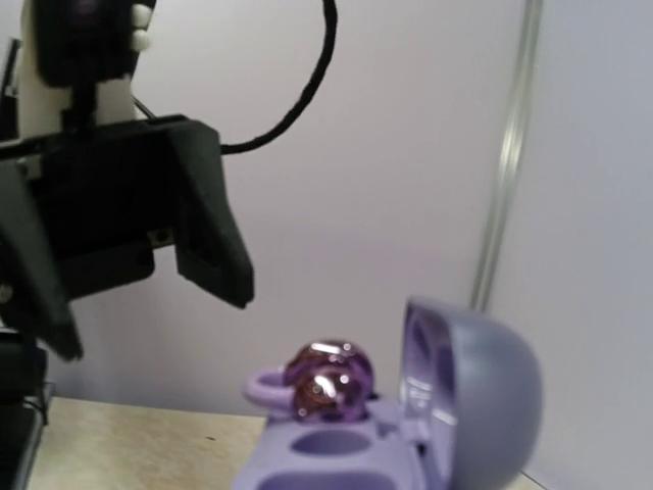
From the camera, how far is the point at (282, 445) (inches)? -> 3.1 in
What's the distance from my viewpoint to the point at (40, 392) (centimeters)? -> 57.2 cm
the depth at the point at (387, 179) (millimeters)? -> 898 mm
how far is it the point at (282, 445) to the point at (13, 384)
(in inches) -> 20.5 in
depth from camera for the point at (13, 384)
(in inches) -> 19.0 in
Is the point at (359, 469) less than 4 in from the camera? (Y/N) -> Y
